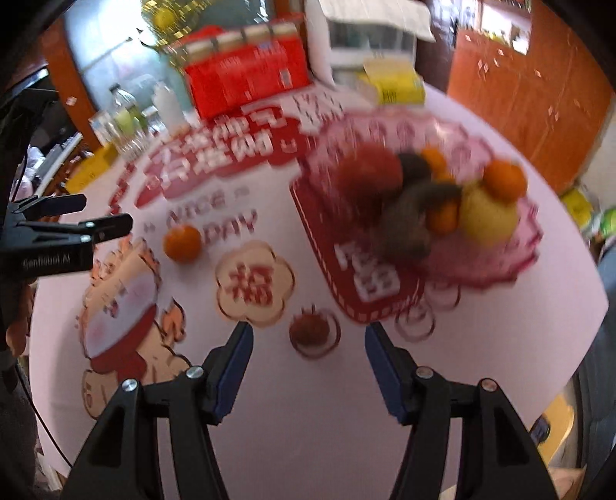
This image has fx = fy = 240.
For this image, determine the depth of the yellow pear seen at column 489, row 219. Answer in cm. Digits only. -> 15.9
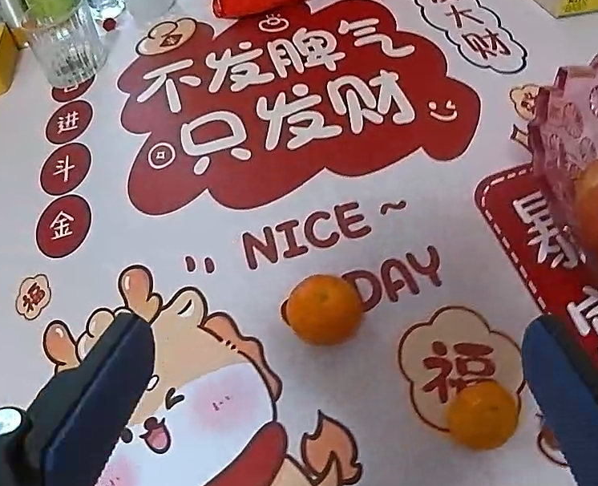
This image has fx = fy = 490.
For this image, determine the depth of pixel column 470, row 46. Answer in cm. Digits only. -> 46.2
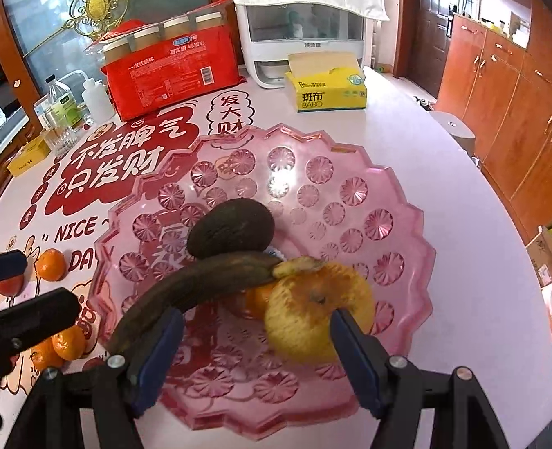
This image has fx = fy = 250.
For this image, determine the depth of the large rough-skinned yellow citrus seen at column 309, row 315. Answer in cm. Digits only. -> 12.6
